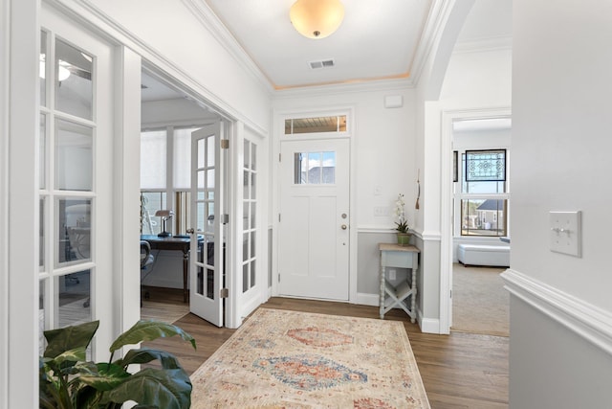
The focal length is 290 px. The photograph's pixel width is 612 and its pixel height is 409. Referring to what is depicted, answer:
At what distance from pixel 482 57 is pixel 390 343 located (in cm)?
273

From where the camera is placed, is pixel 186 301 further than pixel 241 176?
Yes

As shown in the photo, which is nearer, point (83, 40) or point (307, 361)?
point (83, 40)

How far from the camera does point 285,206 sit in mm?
3721

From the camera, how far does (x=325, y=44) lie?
8.73 ft

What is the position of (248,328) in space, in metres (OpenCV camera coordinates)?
(-0.56, 1.20, 2.80)

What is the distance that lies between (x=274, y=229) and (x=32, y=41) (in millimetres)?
3152

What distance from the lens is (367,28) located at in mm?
2418

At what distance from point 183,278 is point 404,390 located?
3140 mm

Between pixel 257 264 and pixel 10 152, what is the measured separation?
297cm

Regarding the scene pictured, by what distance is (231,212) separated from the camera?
2826 millimetres

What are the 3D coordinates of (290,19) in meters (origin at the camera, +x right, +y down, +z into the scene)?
(-0.12, -1.44, 2.24)

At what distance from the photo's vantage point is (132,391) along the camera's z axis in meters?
0.83

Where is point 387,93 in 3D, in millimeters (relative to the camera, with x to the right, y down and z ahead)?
(977, -1326, 3424)

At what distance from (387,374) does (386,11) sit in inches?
106

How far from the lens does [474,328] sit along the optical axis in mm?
2883

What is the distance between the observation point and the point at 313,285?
12.0ft

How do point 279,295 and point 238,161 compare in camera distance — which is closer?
point 238,161

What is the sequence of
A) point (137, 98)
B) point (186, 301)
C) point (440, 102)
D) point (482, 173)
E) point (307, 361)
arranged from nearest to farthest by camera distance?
point (137, 98)
point (307, 361)
point (440, 102)
point (186, 301)
point (482, 173)

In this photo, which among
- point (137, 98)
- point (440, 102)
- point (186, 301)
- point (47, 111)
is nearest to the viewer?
point (47, 111)

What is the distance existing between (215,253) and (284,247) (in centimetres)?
107

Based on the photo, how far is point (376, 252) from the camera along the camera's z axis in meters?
3.46

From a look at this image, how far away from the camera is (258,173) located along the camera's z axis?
11.5 ft
